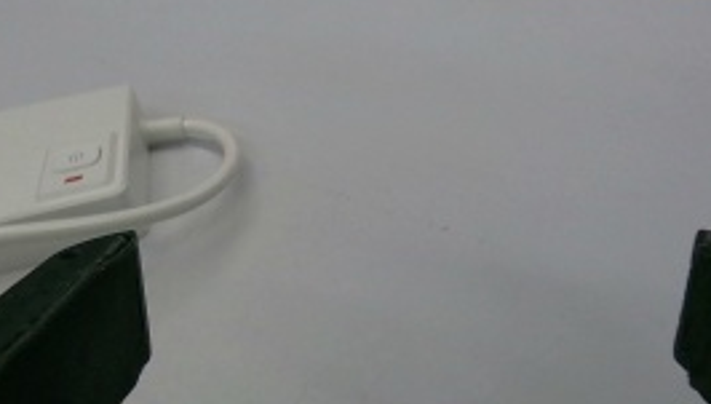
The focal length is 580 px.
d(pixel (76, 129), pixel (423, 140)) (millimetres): 151
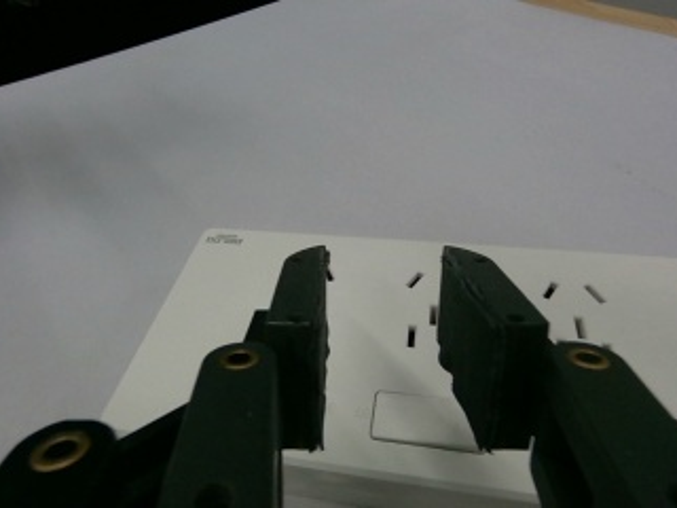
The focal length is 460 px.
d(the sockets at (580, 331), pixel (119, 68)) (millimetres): 387
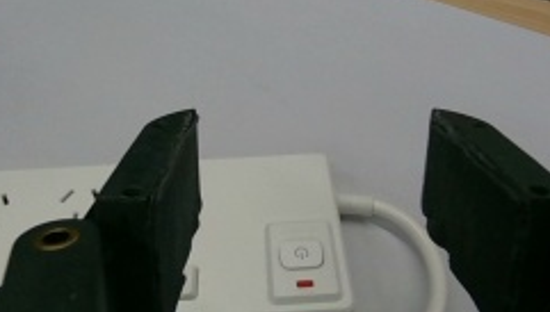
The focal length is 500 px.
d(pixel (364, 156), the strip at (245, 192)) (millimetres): 82
